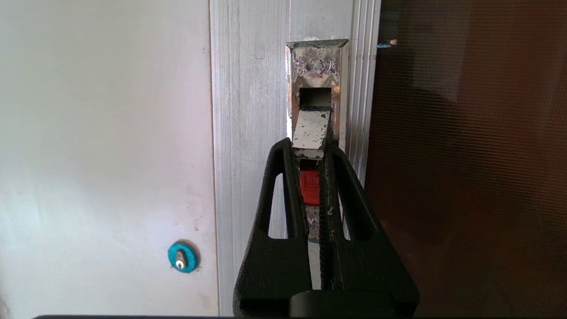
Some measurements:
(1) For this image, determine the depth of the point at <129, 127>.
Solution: Depth: 16.0 inches.
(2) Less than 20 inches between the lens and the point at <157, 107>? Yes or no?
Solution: Yes
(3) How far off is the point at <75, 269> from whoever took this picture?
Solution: 19.7 inches or so.
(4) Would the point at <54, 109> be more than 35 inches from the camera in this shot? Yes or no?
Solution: No
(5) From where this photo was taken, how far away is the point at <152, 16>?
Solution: The camera is 14.2 inches from the point at <152, 16>.
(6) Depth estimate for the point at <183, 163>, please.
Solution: Around 15.6 inches.
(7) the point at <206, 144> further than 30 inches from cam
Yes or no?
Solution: No
